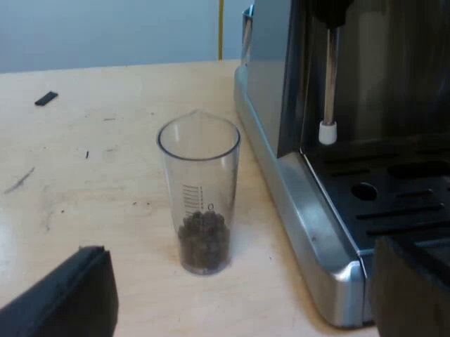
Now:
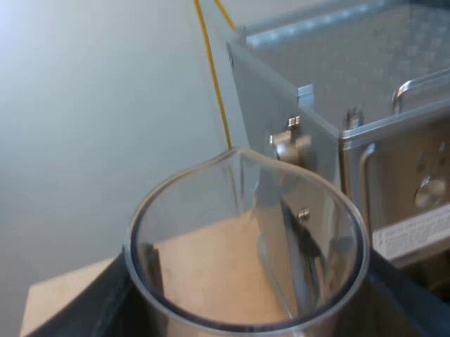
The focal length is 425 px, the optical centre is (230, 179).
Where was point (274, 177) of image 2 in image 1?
moved
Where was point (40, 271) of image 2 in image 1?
out of view
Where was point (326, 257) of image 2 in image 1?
moved
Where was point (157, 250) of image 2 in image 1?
moved
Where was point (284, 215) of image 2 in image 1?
moved
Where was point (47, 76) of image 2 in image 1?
out of view
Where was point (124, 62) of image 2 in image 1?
out of view
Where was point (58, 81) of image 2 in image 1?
out of view
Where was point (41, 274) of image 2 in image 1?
out of view
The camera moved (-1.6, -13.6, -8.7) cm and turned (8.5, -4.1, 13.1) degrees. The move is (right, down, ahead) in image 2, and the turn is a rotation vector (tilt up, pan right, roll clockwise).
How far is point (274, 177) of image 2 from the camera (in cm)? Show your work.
Match in image 1: it moved, so can't triangulate
Estimated depth ≈ 11.2 cm
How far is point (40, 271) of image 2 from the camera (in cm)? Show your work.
Match in image 1: out of view, so can't triangulate
Estimated depth ≈ 123.3 cm
